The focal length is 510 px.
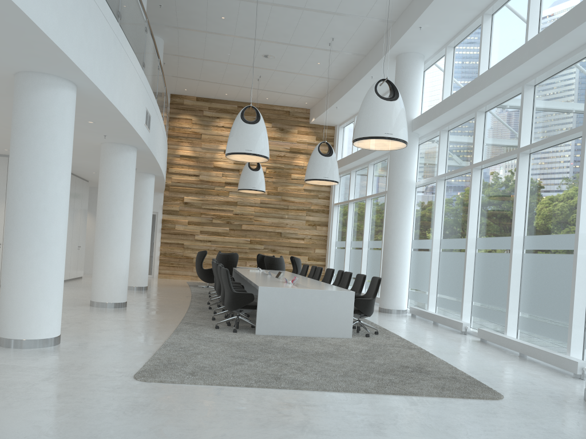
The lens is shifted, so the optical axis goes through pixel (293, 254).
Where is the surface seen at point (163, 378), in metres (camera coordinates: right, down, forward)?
(-1.23, 1.17, 4.81)

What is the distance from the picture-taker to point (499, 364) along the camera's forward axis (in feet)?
21.9

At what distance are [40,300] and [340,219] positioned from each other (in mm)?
13804

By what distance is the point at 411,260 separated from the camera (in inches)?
503

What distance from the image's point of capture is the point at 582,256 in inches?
258

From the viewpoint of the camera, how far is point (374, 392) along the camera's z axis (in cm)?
481

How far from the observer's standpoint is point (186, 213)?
1850 cm

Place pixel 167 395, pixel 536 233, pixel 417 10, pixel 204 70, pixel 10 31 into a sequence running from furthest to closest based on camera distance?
pixel 204 70 → pixel 417 10 → pixel 536 233 → pixel 10 31 → pixel 167 395

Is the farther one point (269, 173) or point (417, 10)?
point (269, 173)

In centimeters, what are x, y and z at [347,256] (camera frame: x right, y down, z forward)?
(186, 8, 1748)

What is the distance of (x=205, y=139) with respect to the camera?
18.6 m

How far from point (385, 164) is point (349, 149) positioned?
354 centimetres

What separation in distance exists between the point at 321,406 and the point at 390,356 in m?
2.56

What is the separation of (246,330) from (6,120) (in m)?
5.20

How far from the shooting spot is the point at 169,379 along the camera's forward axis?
478 cm

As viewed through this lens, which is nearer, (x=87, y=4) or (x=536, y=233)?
(x=87, y=4)

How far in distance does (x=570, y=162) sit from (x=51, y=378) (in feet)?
22.9

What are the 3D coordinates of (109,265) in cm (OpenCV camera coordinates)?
(-344, 20, 950)

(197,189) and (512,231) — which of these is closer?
(512,231)

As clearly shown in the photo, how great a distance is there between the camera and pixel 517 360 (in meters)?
7.00

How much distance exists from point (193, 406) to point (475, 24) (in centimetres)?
952

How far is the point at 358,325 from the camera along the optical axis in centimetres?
838

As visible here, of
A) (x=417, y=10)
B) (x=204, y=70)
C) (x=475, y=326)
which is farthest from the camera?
(x=204, y=70)
